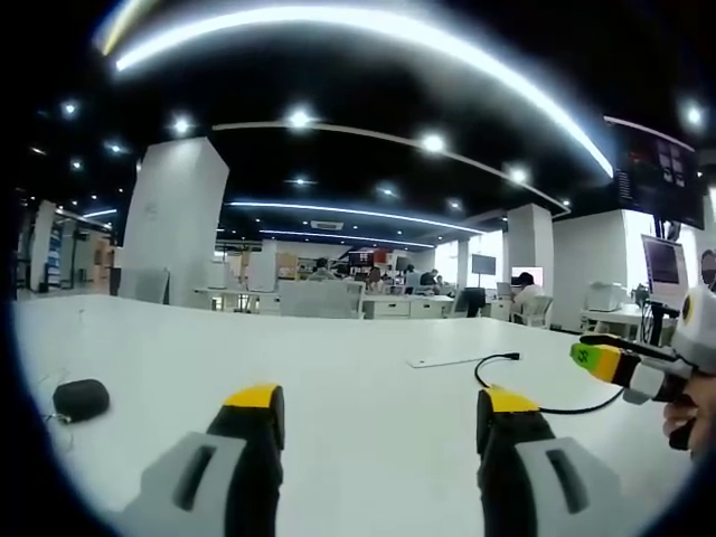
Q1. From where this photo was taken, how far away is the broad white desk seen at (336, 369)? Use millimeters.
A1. 445 mm

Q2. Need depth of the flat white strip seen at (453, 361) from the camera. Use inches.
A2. 19.7 in

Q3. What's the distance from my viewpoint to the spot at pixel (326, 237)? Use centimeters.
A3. 548.9 cm

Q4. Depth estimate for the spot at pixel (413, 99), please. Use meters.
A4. 2.034 m

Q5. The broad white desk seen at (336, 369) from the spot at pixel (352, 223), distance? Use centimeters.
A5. 521.1 cm

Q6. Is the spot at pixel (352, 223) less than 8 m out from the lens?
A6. Yes

